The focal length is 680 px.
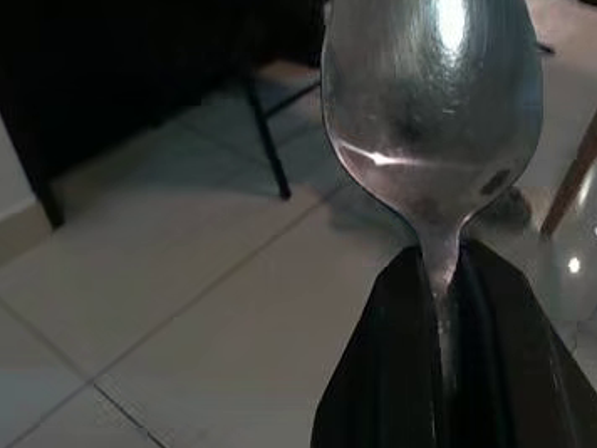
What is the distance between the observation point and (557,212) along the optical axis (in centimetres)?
112.7

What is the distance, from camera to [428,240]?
10.9 cm

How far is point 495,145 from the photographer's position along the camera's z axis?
4.36 inches

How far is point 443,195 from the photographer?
111mm

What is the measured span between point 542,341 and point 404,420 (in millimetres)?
21

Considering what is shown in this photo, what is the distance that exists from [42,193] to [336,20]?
124.0cm

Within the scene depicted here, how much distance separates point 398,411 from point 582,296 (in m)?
1.082

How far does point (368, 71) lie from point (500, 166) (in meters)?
0.028

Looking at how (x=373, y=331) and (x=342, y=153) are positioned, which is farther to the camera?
(x=342, y=153)

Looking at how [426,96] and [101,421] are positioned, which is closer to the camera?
[426,96]

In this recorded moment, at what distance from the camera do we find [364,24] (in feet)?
0.384

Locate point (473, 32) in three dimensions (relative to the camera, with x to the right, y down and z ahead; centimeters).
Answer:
(2.9, -3.2, 11.1)

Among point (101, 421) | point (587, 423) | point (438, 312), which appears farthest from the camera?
point (101, 421)

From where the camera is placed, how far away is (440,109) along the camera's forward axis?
0.358 feet

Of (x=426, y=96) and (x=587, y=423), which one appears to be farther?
(x=426, y=96)

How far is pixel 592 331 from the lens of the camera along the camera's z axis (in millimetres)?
999

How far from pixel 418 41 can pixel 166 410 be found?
97.7 centimetres

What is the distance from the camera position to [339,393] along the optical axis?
0.077 meters

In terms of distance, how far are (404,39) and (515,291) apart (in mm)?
48

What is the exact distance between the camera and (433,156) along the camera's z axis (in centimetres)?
11.0

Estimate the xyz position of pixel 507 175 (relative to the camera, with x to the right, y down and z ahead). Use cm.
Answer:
(3.5, -0.8, 11.3)

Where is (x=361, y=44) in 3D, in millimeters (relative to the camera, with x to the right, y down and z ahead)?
(11, -31, 116)

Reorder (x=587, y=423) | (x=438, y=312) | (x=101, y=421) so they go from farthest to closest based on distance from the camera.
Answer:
(x=101, y=421) → (x=438, y=312) → (x=587, y=423)
